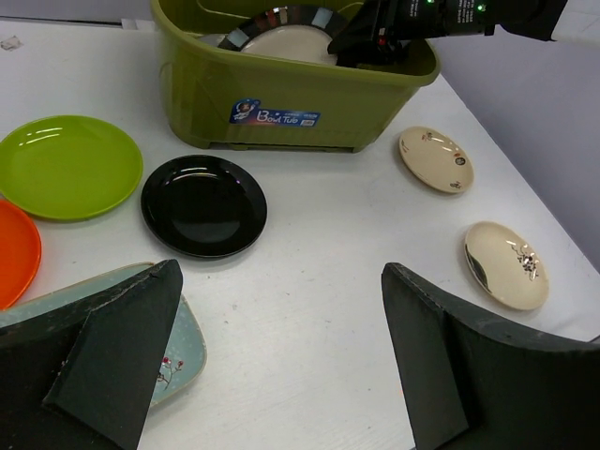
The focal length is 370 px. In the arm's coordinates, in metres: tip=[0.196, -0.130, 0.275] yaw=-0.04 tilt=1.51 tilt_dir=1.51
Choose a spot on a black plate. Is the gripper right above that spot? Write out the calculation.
Black plate: pixel (202, 203)
Going straight down, the gripper lands at: (196, 394)
Error right in the picture ≈ -0.028 m
Error up in the picture ≈ 0.216 m
Picture right, in the arm's axes = (cos(yaw), sin(yaw)) = (cos(-0.04), sin(-0.04)) = (0.999, -0.040)
Picture up, in the arm's axes = (-sin(yaw), cos(yaw)) = (0.040, 0.999)
Move = error right × picture right + error up × picture up = -0.028 × (0.999, -0.040) + 0.216 × (0.040, 0.999) = (-0.019, 0.217) m
New position = tip + move = (0.196, -0.130) + (-0.019, 0.217) = (0.177, 0.087) m
Distance to move = √((-0.019)² + 0.217²) = 0.218 m
Lined up (within 0.02 m)? 0.218 ≥ 0.02, so no
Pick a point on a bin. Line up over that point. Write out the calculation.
Bin: pixel (207, 80)
Going straight down, the gripper lands at: (196, 394)
Error right in the picture ≈ -0.053 m (as if seen from straight overhead; perspective puts the point's pixel right of the landing spot)
Error up in the picture ≈ 0.292 m
Picture right, in the arm's axes = (cos(yaw), sin(yaw)) = (cos(-0.04), sin(-0.04)) = (0.999, -0.040)
Picture up, in the arm's axes = (-sin(yaw), cos(yaw)) = (0.040, 0.999)
Move = error right × picture right + error up × picture up = -0.053 × (0.999, -0.040) + 0.292 × (0.040, 0.999) = (-0.041, 0.294) m
New position = tip + move = (0.196, -0.130) + (-0.041, 0.294) = (0.155, 0.164) m
Distance to move = √((-0.041)² + 0.294²) = 0.297 m
Lined up to begin with (within 0.02 m)? 0.297 ≥ 0.02, so no
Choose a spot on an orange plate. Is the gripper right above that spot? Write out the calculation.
Orange plate: pixel (20, 236)
Going straight down, the gripper lands at: (196, 394)
Error right in the picture ≈ -0.199 m
Error up in the picture ≈ 0.131 m
Picture right, in the arm's axes = (cos(yaw), sin(yaw)) = (cos(-0.04), sin(-0.04)) = (0.999, -0.040)
Picture up, in the arm's axes = (-sin(yaw), cos(yaw)) = (0.040, 0.999)
Move = error right × picture right + error up × picture up = -0.199 × (0.999, -0.040) + 0.131 × (0.040, 0.999) = (-0.194, 0.139) m
New position = tip + move = (0.196, -0.130) + (-0.194, 0.139) = (0.002, 0.009) m
Distance to move = √((-0.194)² + 0.139²) = 0.239 m
Lined up (within 0.02 m)? 0.239 ≥ 0.02, so no
